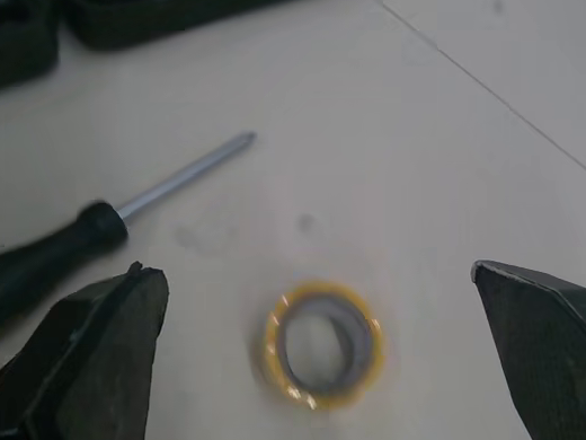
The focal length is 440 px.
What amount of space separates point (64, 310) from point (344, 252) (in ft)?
0.400

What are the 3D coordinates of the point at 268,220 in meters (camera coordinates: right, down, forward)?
(-0.010, 0.000, 0.177)

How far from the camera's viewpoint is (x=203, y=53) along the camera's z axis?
0.212m

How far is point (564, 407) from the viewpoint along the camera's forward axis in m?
0.067

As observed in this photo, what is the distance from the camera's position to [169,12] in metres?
0.215

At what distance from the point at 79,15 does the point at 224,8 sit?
0.230ft

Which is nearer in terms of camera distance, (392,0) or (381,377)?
(381,377)

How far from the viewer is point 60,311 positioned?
0.066m

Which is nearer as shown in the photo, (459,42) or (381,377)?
(381,377)

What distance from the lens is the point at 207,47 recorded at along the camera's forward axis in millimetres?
214

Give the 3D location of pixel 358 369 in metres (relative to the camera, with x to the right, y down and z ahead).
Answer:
(0.022, 0.051, 0.148)

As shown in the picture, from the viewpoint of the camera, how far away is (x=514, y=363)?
82 millimetres

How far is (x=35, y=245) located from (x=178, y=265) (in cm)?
4.9

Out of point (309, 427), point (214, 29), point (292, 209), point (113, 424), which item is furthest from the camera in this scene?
point (214, 29)

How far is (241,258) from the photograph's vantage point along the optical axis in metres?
0.167

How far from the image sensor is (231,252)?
0.551 feet

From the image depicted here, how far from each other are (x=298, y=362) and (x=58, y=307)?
10.0 cm

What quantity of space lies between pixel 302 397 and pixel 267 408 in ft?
0.049

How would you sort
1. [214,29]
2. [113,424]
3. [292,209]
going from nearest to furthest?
[113,424]
[292,209]
[214,29]

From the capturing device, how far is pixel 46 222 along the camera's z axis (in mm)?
161

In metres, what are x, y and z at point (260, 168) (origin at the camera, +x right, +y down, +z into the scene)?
(-0.014, -0.022, 0.187)

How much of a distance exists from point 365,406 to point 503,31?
0.752ft

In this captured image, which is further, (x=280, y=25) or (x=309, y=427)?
(x=280, y=25)
